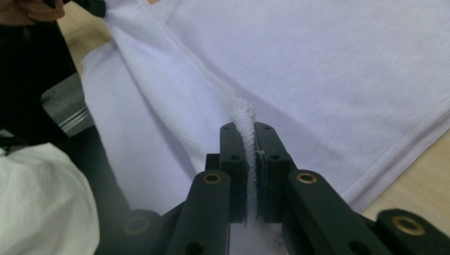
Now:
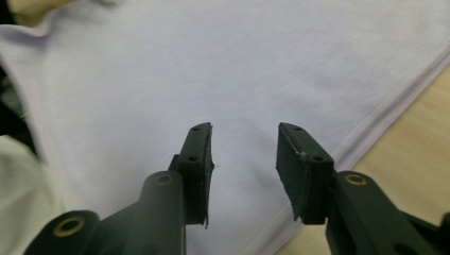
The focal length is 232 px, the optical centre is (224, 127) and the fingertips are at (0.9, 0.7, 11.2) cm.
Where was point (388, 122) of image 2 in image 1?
[429, 142]
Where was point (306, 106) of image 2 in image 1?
[341, 123]
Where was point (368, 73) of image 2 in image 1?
[407, 93]
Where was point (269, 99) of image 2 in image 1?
[303, 115]
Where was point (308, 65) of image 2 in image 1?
[342, 84]
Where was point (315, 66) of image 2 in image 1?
[350, 85]
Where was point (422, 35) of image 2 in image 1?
out of view
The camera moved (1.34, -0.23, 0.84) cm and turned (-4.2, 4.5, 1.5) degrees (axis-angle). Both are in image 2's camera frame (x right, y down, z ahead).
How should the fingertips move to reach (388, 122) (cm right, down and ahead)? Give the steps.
Same point in image 1: (429, 142)
Lens distortion: small
Corrected for the turn = (429, 142) rotated by (4.2, -4.5, -1.5) degrees = (398, 120)
Disparity in x = 398 − 388 = 10 px
Pixels from centre = 398 − 224 = 174 px
Depth = (focal length × move right − pixels from centre × move ahead) ÷ disparity = (232 × 1.34 − 174 × 0.84) ÷ 10 = (310.88 − 146.16) ÷ 10 = 164.72 ÷ 10 = 16.5 cm
Right of the camera = (x − centre x) × depth ÷ focal length = (388 − 224) × 16.5 ÷ 232 = 11.7 cm
Down from the camera = (y − centre y) × depth ÷ focal length = (122 − 127) × 16.5 ÷ 232 = -0.4 cm
Offset = (right, down, depth) − fingertips = (11.7, -0.4, 16.5) − (0.9, 0.7, 11.2) = (10.8, -1.1, 5.3) cm
Is that point where the fingertips would close? no
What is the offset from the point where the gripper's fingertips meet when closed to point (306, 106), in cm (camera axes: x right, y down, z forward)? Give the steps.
Same point in image 1: (341, 123)
Lens distortion: small, but there's too little parallax to triangulate reliably
Estimated depth ≈ 17.7 cm
Right of the camera = (x − centre x) × depth ÷ focal length = (306 − 224) × 17.7 ÷ 232 = 6.3 cm
Down from the camera = (y − centre y) × depth ÷ focal length = (106 − 127) × 17.7 ÷ 232 = -1.6 cm
Offset = (right, down, depth) − fingertips = (6.3, -1.6, 17.7) − (0.9, 0.7, 11.2) = (5.4, -2.3, 6.5) cm
Is that point where the fingertips would close? no
